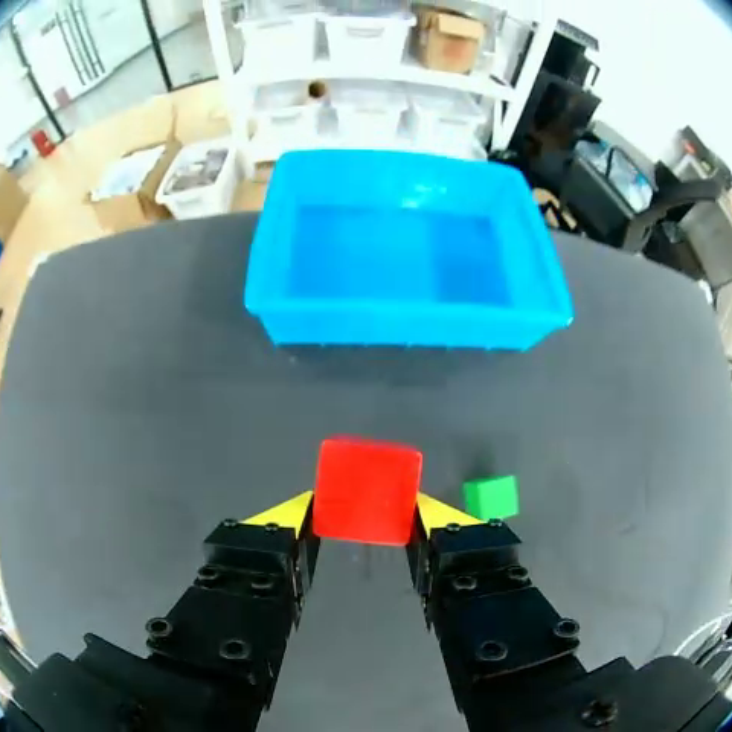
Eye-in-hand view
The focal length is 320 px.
[request] Which statement about distance from the camera is true: the green cube at (x=490, y=496) is nearer or the red cube at (x=368, y=479) is nearer? Return JSON.
[reply] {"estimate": "the red cube is nearer"}
[request] Should a person facing the camera turn left to look at the green cube at (x=490, y=496)? Return JSON.
[reply] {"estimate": "yes"}
[request] In a Ken Burns effect going from the red cube at (x=368, y=479) to the green cube at (x=490, y=496), does the view drift right or left? Return JSON.
[reply] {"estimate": "right"}
[request] Suppose you list the objects from nearest to farthest relative to the camera. Is the green cube at (x=490, y=496) listed earlier than the red cube at (x=368, y=479)? Return JSON.
[reply] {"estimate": "no"}
